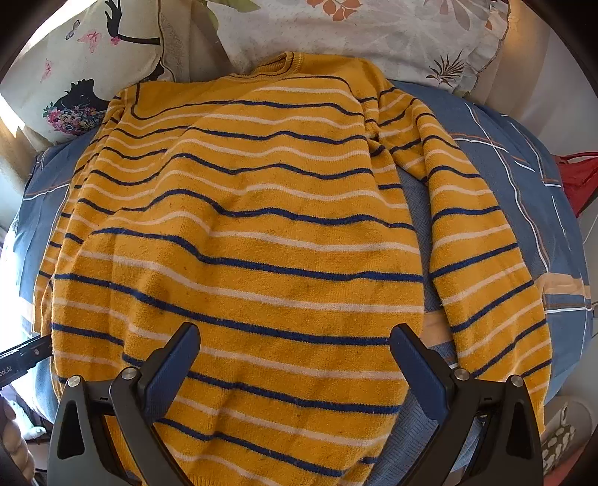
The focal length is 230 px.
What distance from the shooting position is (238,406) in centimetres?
11.7

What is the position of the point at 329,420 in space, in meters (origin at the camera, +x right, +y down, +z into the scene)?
(0.019, 0.099, 0.112)

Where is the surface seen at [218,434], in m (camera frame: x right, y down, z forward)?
(-0.050, 0.115, 0.108)

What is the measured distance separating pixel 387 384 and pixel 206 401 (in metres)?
0.112

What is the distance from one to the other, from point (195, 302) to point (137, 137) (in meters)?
0.246

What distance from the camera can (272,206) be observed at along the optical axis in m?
0.167

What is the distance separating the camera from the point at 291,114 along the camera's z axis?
193 millimetres

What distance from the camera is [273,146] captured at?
0.607 feet

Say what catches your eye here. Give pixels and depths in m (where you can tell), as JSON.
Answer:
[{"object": "printed cushion", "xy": [75, 75]}, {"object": "yellow sweater", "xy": [261, 224], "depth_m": 0.162}]

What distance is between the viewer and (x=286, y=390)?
4.82 inches

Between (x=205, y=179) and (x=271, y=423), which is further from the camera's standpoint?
(x=205, y=179)

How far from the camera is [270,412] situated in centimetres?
11.6

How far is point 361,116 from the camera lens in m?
0.196

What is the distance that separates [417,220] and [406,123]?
0.131 metres

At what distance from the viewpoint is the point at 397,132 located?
205 mm

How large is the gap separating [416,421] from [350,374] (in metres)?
0.067

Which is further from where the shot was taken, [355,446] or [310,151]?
[310,151]
